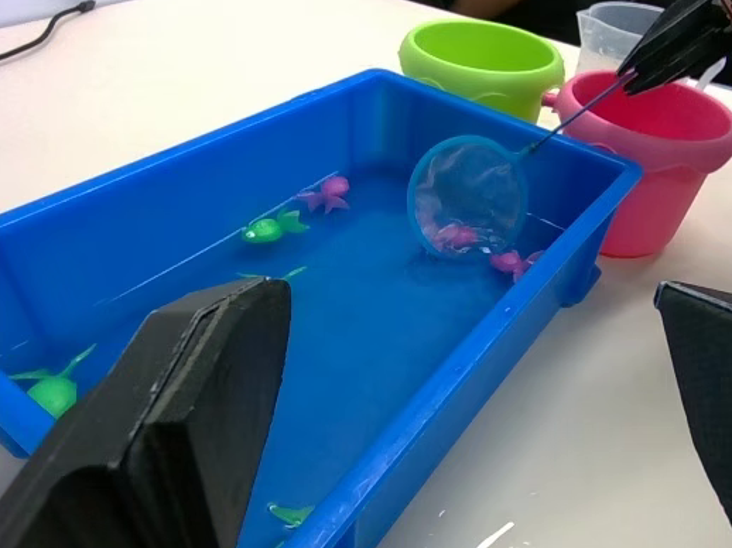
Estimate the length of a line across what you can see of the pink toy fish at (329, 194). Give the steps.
True size ≈ 3.0 cm
Edges: (304, 200), (348, 190)
Size in the image = sqrt((348 - 304)^2 + (200 - 190)^2) = 45 px
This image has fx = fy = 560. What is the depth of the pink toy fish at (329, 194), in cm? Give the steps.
Distance = focal length * true size / size in the image = 560 * 3.0 / 45 = 37.3 cm
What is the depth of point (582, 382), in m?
0.287
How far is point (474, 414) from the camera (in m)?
0.253
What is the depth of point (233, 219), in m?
0.312
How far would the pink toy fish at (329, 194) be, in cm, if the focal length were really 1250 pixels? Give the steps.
Distance = focal length * true size / size in the image = 1250 * 3.0 / 45 = 83.3 cm
